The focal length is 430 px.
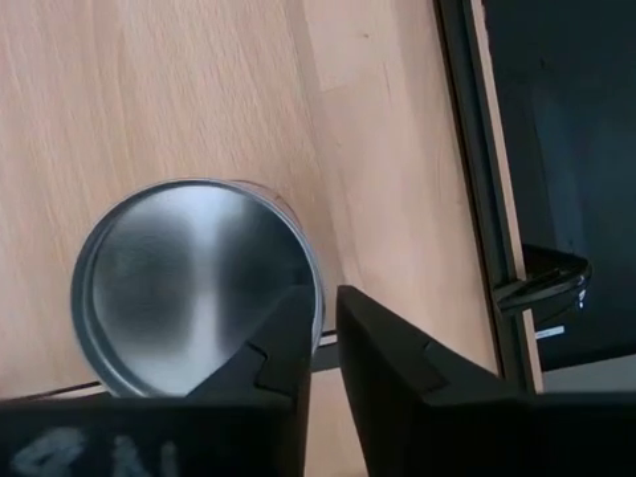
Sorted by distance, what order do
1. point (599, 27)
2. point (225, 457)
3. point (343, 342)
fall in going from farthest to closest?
point (599, 27), point (343, 342), point (225, 457)

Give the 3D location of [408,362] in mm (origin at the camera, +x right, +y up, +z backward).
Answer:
(14, -19, -68)

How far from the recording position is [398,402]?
67mm

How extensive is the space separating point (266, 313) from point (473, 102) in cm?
29.8

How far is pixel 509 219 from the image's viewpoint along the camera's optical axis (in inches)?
13.62

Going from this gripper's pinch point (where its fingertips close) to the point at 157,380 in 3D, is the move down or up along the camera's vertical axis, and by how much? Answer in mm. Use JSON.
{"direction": "down", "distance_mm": 20}

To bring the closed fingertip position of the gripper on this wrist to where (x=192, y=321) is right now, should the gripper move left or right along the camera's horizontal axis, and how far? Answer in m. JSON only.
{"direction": "left", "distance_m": 0.034}

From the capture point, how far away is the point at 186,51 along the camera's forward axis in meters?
0.19

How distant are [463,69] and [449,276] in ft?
0.55

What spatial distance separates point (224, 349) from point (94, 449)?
8.1 centimetres

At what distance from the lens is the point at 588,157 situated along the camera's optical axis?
1171mm

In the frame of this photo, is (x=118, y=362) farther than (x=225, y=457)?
Yes

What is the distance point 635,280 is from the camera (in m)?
1.27

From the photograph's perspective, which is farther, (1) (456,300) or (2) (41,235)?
(1) (456,300)

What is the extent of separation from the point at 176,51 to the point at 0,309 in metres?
0.15

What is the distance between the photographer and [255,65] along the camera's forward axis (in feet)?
0.64

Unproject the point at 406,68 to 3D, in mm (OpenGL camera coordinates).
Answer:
(70, 138, -349)

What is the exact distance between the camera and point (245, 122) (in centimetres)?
19.8

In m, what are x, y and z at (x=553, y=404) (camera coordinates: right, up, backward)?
(0.019, -0.014, -0.036)

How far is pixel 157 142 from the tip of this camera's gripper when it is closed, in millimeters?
132

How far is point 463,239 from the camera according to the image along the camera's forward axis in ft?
1.22

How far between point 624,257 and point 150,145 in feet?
4.62

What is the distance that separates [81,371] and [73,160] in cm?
10.6

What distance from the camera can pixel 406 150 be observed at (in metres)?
0.36

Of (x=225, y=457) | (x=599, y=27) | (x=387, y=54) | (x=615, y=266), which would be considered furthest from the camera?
(x=615, y=266)

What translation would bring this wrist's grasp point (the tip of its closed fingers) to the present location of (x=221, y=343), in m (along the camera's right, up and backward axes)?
(-0.026, -0.009, 0.000)

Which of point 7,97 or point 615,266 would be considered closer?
point 7,97
